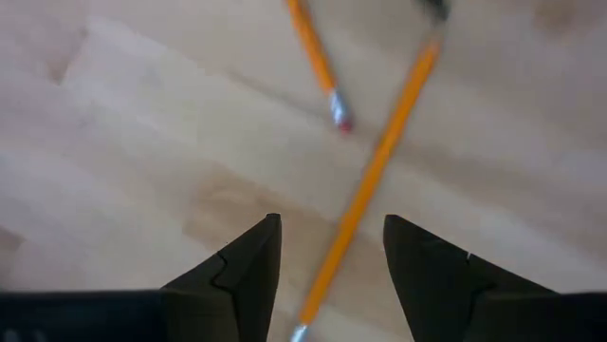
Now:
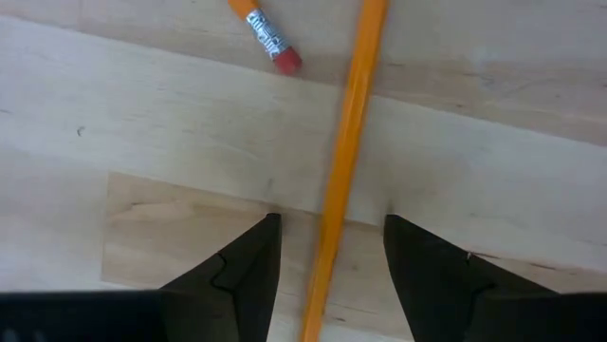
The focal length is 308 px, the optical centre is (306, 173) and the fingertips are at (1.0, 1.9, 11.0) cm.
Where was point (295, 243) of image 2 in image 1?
[313, 241]
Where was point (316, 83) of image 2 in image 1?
[357, 145]
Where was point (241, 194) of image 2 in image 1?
[290, 198]
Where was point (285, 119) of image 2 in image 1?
[334, 161]
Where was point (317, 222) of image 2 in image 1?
[334, 229]
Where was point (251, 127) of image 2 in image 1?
[311, 160]
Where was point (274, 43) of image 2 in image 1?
[340, 111]
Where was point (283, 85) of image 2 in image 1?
[338, 139]
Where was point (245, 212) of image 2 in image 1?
[289, 209]
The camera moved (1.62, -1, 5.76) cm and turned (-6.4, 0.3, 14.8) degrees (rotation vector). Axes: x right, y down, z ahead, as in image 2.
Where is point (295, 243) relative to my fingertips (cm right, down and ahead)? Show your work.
In image 1: (313, 241)
Lens distortion: small
Without the rotation = (313, 241) rotated by (6.4, -0.3, -14.8) degrees = (324, 202)
Disparity in y = 202 - 243 = -41 px
Pixels from centre = 202 - 173 = 29 px
Depth = (focal length * move down - pixels from centre * move ahead) / disparity = (308 * (-1) - 29 * 5.76) / (-41) = (-308 - 167.04) / (-41) = -475.04 / (-41) = 11.6 cm
Right of the camera = (x - centre x) * depth / focal length = (295 - 306) * 11.6 / 308 = -0.4 cm
Down from the camera = (y - centre y) * depth / focal length = (243 - 173) * 11.6 / 308 = 2.6 cm
From the fingertips = (right, down, depth) - fingertips = (-0.4, 2.6, 11.6) - (1.0, 1.9, 11.0) = (-1.4, 0.7, 0.6) cm
If I closed now, would that point be between the fingertips? yes
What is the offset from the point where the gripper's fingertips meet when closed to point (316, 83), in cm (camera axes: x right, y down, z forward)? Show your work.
In image 1: (357, 145)
Lens distortion: small
Without the rotation = (357, 145) rotated by (6.4, -0.3, -14.8) degrees = (343, 98)
Disparity in x = 343 - 316 = 27 px
Pixels from centre = 343 - 306 = 37 px
Depth = (focal length * move right - pixels from centre * move ahead) / disparity = (308 * 1.62 - 37 * 5.76) / 27 = (498.96 - 213.12) / 27 = 285.84 / 27 = 10.6 cm
Right of the camera = (x - centre x) * depth / focal length = (316 - 306) * 10.6 / 308 = 0.3 cm
Down from the camera = (y - centre y) * depth / focal length = (83 - 173) * 10.6 / 308 = -3.1 cm
From the fingertips = (right, down, depth) - fingertips = (0.3, -3.1, 10.6) - (1.0, 1.9, 11.0) = (-0.7, -5.0, -0.4) cm
If I closed now, would that point be between the fingertips? no
